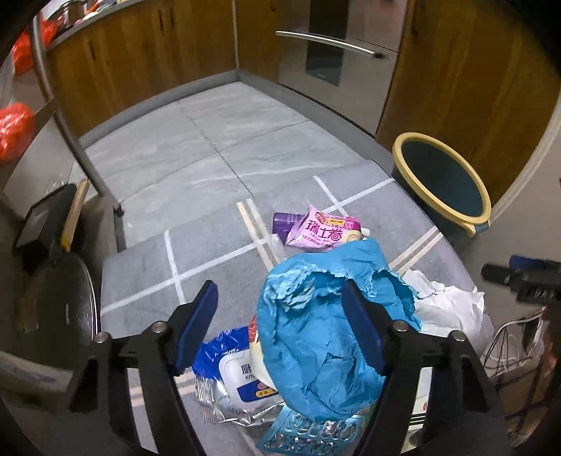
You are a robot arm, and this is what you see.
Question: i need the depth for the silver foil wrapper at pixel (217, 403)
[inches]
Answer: 6 inches.

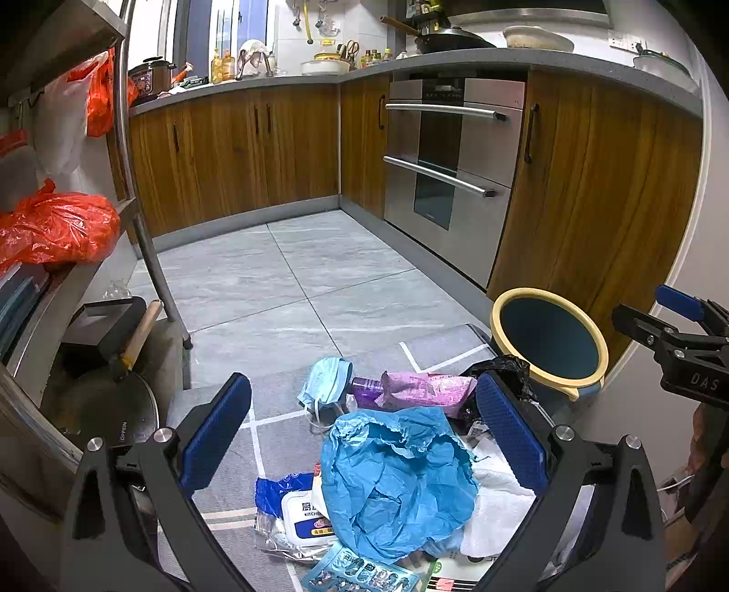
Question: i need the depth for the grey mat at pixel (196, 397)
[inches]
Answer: 14 inches.

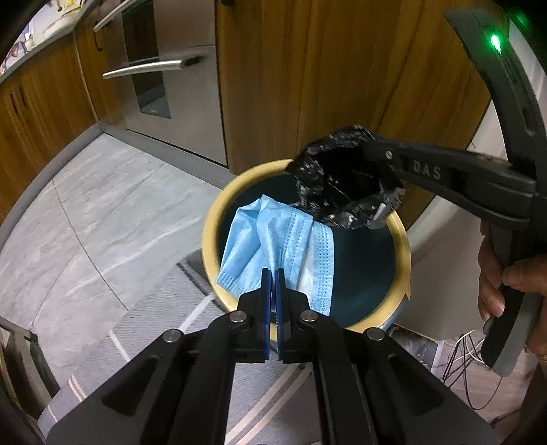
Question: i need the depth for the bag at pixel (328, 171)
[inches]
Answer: 8 inches.

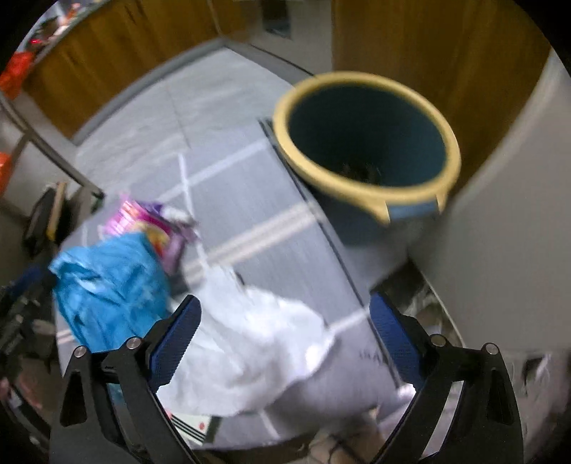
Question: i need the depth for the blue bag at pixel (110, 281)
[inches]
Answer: 6 inches.

